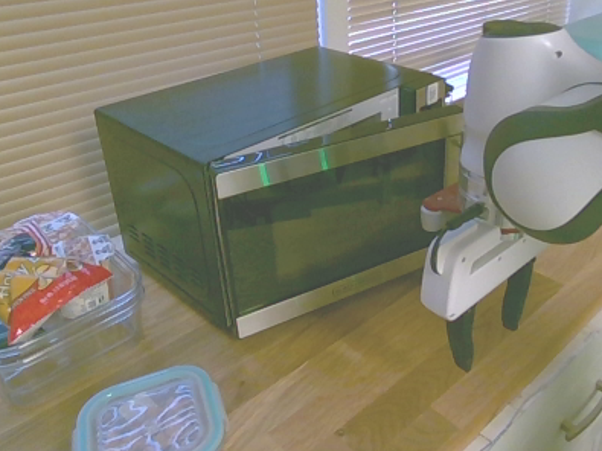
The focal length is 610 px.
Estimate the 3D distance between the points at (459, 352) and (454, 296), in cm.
11.1
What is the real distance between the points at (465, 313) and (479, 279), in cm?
4.0
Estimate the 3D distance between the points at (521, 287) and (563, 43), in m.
0.285
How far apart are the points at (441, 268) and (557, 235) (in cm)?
14.4
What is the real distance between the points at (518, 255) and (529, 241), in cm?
2.0
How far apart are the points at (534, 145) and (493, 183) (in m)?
0.047
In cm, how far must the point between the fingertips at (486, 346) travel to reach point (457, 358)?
5.1
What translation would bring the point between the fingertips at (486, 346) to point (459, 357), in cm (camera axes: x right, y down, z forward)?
-3.5, -0.2, -3.9
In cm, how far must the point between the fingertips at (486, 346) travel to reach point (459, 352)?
5.6
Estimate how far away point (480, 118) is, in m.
0.529
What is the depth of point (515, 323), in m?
0.679
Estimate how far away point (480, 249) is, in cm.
55.0
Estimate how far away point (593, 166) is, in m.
0.389
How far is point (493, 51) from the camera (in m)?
0.510
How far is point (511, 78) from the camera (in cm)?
50.3
